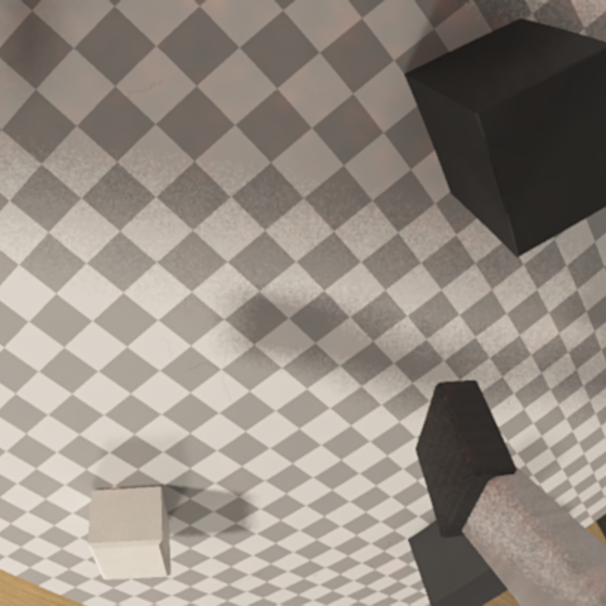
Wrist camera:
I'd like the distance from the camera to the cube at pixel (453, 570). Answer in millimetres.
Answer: 207 mm
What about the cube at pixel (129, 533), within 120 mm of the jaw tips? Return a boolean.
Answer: true
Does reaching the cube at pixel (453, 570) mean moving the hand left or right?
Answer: right
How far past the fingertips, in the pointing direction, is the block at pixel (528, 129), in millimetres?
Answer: 27 mm
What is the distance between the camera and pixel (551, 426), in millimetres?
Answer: 202 mm
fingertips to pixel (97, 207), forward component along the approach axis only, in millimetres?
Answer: 55 mm
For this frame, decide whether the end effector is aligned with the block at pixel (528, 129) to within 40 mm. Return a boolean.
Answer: false
